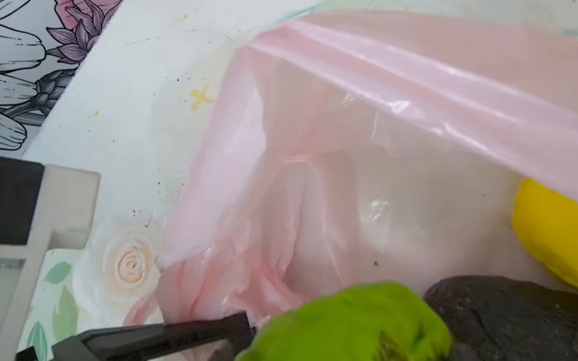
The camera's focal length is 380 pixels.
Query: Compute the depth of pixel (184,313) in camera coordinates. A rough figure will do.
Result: Its depth is about 20 centimetres.
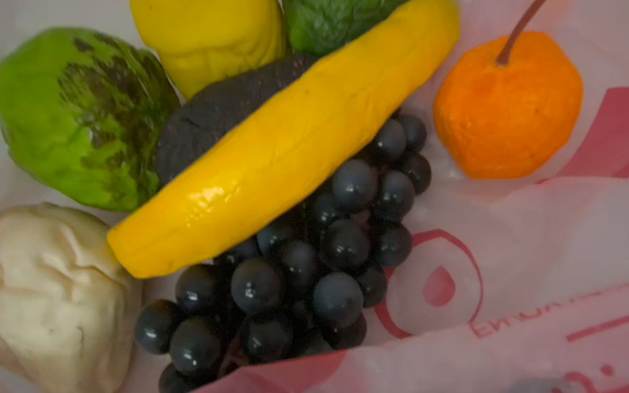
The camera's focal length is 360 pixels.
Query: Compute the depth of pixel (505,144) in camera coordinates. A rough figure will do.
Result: Its depth is about 14 centimetres.
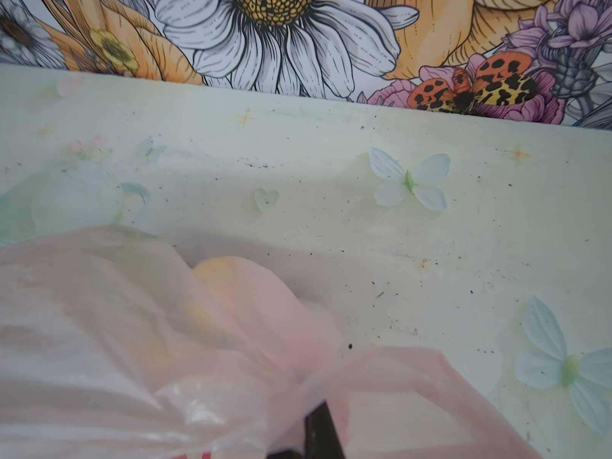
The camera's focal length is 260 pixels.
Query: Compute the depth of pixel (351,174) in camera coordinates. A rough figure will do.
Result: Its depth is about 35 centimetres.
